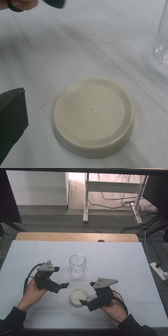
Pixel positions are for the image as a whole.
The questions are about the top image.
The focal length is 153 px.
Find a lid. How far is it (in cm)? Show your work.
Location: (94, 117)
Edge pixels: (52, 118), (133, 118)
Apparent span = 133 - 52 = 81 px
True span ≈ 7.8 cm
Depth = focal length · true span / apparent span = 153 · 7.8 / 81 = 14.7 cm
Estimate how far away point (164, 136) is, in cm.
14.7
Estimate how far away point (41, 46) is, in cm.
26.0
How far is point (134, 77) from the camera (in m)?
0.198
